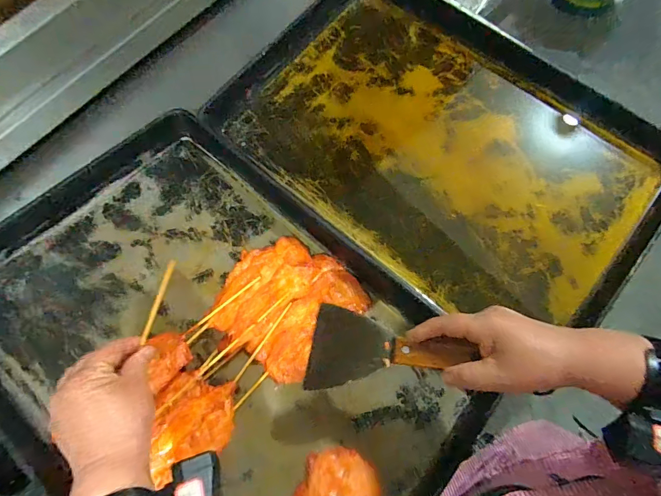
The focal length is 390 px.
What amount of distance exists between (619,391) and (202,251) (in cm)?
50.2

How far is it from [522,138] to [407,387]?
0.402 metres

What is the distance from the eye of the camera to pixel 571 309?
48.9 centimetres

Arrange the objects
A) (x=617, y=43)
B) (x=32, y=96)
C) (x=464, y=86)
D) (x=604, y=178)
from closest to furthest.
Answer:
1. (x=604, y=178)
2. (x=464, y=86)
3. (x=32, y=96)
4. (x=617, y=43)

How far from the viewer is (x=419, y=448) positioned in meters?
0.468

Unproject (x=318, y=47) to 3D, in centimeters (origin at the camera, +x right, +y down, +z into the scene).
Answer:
(-1.8, -33.4, 64.5)

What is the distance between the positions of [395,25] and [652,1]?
1.284 meters

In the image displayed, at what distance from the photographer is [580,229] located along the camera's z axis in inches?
20.42

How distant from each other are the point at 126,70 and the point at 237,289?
486 millimetres

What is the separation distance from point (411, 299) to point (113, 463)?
355 millimetres

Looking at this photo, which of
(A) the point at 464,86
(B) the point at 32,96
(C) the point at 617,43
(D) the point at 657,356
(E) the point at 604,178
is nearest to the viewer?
(D) the point at 657,356

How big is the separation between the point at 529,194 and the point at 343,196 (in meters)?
0.273

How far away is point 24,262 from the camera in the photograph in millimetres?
562

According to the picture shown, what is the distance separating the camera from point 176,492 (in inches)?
12.52

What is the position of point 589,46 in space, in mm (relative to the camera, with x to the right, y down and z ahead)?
(1029, -803, 1440)

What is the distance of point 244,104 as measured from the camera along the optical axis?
2.072ft

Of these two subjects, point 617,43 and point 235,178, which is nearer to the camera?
point 235,178

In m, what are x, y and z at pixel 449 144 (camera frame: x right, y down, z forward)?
(0.183, -0.159, 0.579)

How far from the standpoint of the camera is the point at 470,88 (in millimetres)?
594

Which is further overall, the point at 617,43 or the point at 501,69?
the point at 617,43

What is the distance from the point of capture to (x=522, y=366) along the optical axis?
12.24 inches

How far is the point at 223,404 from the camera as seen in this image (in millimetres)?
487

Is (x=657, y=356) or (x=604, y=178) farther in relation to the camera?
(x=604, y=178)
